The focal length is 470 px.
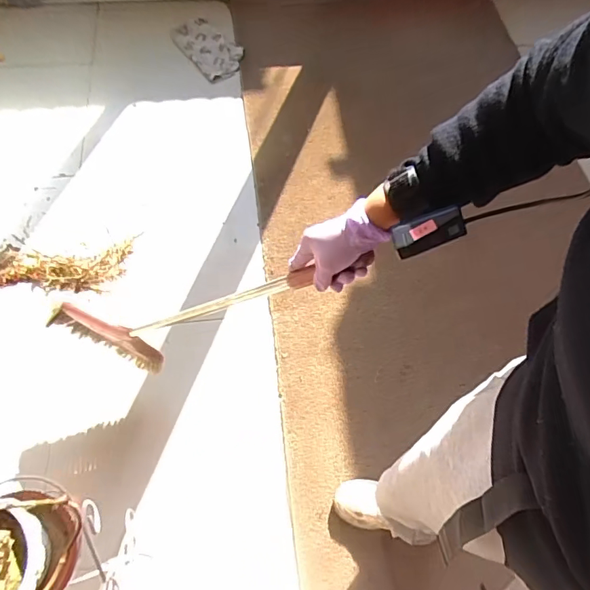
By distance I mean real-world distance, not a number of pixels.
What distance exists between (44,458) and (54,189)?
96.5 centimetres

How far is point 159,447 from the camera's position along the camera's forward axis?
4.264 ft

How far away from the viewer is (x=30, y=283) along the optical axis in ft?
4.850

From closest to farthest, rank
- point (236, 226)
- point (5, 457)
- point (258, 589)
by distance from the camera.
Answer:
point (258, 589)
point (5, 457)
point (236, 226)

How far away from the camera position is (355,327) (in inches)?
56.05

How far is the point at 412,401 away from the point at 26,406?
1.136 meters

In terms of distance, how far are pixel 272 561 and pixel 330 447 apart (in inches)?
12.48

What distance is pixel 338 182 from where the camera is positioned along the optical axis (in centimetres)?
168.7

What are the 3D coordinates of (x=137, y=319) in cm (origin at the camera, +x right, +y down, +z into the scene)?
(-50.8, 8.0, 150.6)

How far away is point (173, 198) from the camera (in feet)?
5.712

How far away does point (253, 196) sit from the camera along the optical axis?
66.40 inches

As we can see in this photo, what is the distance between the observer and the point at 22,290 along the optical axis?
1.476m

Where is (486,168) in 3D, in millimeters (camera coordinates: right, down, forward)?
(181, -120, 443)

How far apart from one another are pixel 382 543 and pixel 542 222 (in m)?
1.091

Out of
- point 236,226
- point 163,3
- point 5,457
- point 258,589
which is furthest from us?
point 163,3

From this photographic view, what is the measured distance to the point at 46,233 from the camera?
5.170 feet

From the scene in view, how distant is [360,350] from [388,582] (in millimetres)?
594

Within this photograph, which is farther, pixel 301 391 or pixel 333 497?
pixel 301 391

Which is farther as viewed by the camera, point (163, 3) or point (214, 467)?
point (163, 3)

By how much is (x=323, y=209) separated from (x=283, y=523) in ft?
3.269

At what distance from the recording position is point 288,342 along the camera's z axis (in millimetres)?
1388

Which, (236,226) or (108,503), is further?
(236,226)

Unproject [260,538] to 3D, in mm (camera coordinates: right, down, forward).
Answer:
(-89, 631, 1213)
